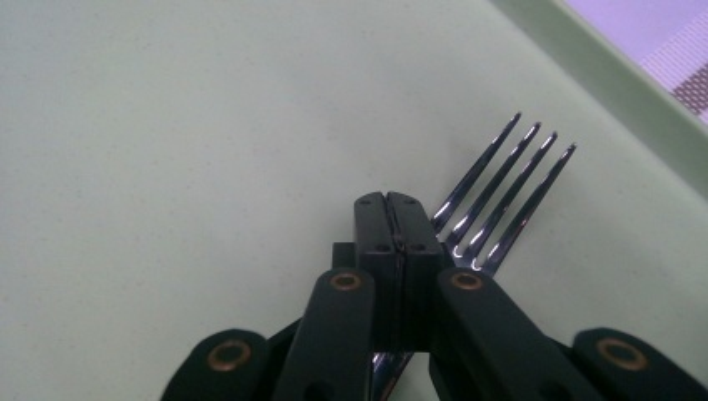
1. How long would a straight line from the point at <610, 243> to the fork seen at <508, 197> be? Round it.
roughly 0.03 m
